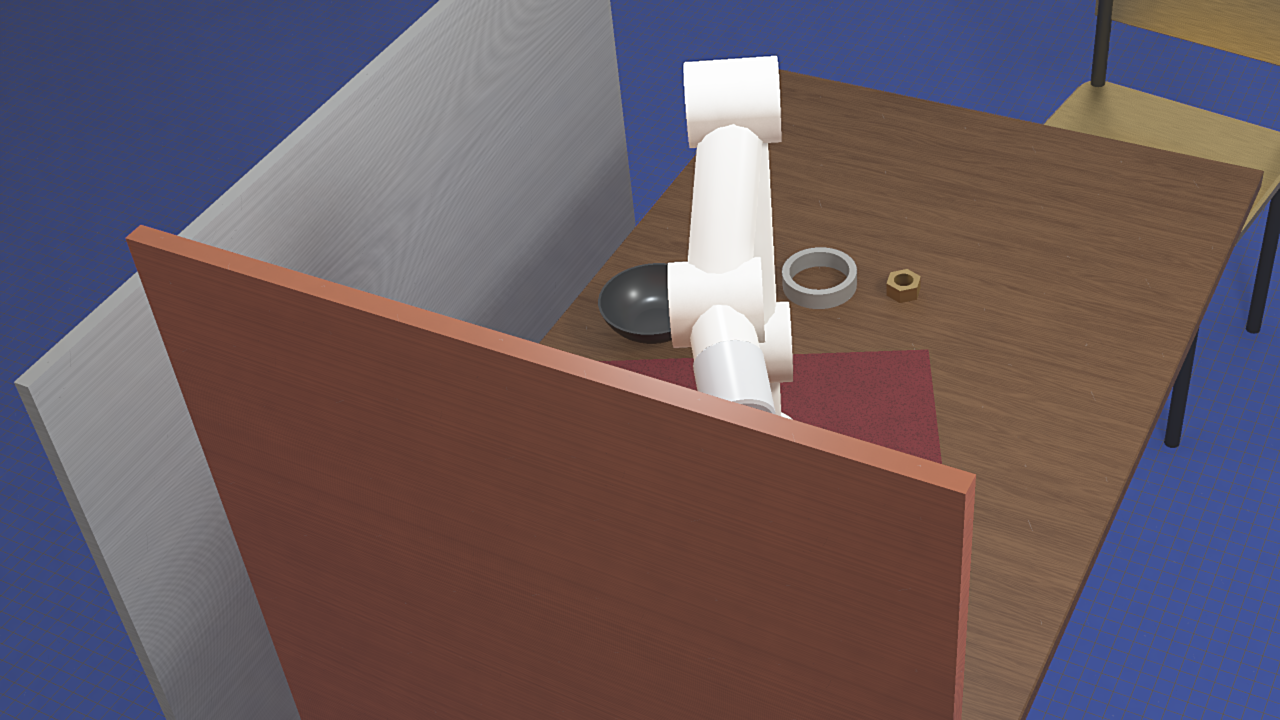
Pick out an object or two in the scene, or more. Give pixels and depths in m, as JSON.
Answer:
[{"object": "nut", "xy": [903, 286], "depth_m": 2.149}, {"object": "bowl", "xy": [638, 303], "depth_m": 2.189}]

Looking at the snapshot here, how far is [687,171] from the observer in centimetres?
240.5

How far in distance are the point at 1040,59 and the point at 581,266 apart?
6.156 ft

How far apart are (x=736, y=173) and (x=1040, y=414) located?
52.4 cm

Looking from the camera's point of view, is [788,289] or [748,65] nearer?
[748,65]

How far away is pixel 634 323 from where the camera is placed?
2.167 m

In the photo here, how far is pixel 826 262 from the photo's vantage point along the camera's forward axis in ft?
7.277

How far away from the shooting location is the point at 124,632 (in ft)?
10.233

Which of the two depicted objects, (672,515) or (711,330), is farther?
(711,330)

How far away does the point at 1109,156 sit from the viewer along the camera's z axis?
234.4cm

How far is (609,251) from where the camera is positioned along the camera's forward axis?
2.897m

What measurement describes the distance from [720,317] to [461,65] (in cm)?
81.1

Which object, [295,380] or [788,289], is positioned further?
[788,289]

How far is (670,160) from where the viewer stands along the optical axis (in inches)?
159.77

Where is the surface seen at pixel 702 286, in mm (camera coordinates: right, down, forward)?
(62, -73, 1703)

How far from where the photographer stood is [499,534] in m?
1.475

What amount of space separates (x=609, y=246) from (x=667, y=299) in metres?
0.717

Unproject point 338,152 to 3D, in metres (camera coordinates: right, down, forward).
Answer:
(-0.376, -0.259, 2.145)
